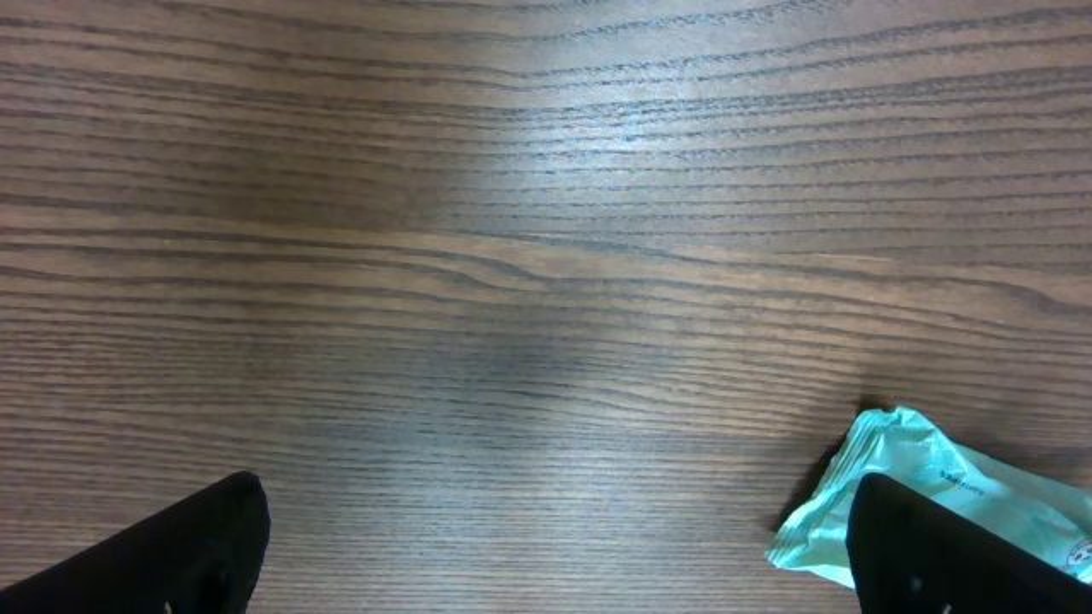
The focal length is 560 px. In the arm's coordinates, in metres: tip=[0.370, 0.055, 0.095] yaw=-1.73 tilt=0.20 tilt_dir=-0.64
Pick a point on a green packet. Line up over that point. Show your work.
Green packet: at (1029, 509)
Where the gripper would land: (519, 322)
Offset right in the image ≈ 0.201 m
Offset up in the image ≈ -0.076 m
Image right, in the arm's axes = (cos(yaw), sin(yaw)) = (cos(-1.73), sin(-1.73)) = (-0.159, -0.987)
Image up, in the arm's axes = (-sin(yaw), cos(yaw)) = (0.987, -0.159)
Move = offset right × image right + offset up × image up = 0.201 × (-0.159, -0.987) + (-0.076) × (0.987, -0.159) = (-0.107, -0.186) m
Goal = tip + move = (0.370, 0.055) + (-0.107, -0.186) = (0.263, -0.131) m
Distance to move = √((-0.107)² + (-0.186)²) = 0.215 m
Already lined up (within 0.02 m)? 0.215 ≥ 0.02, so no
